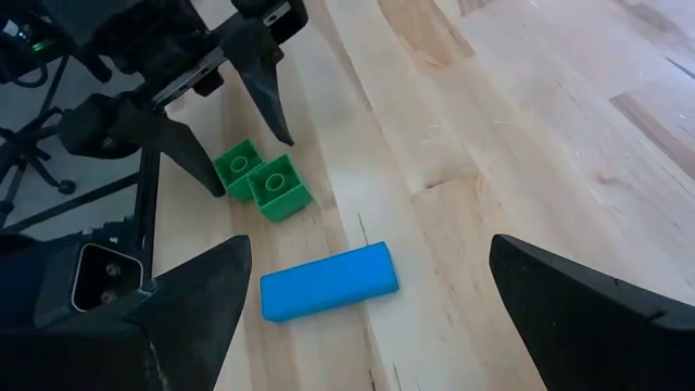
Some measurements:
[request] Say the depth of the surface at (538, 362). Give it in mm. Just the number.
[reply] 87
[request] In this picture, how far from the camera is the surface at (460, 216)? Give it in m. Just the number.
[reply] 0.201
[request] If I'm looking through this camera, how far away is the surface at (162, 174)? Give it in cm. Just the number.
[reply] 29.9
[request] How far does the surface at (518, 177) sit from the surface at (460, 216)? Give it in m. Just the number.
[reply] 0.041
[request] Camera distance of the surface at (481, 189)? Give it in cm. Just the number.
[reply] 20.6
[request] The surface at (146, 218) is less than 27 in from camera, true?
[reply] yes
